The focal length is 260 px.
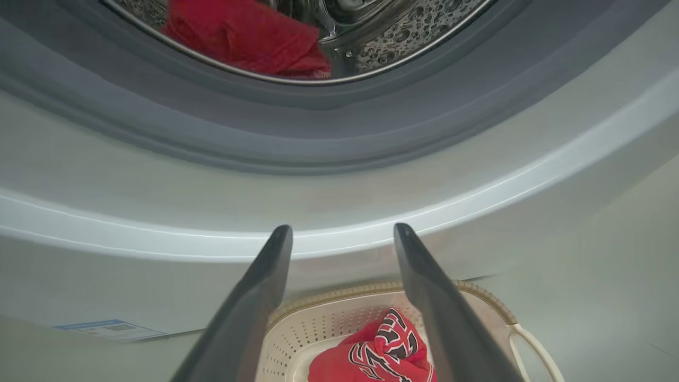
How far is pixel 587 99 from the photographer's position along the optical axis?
0.156m

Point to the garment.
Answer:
(387, 356)
